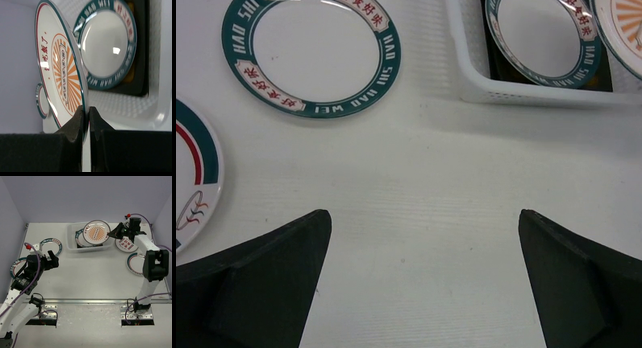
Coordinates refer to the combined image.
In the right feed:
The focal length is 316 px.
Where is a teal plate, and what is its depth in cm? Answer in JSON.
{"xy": [539, 25], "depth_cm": 47.0}
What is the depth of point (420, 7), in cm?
44.2
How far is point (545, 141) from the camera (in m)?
0.451
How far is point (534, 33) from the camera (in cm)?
46.6
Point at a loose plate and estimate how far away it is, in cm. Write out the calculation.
Location: (314, 52)
Edge pixels: (224, 51), (400, 51)
Size in pixels = 400 - 224 = 176 px
Actual size: about 19.6 cm
Distance = focal length * actual size / size in pixels = 316 * 19.6 / 176 = 35.2 cm
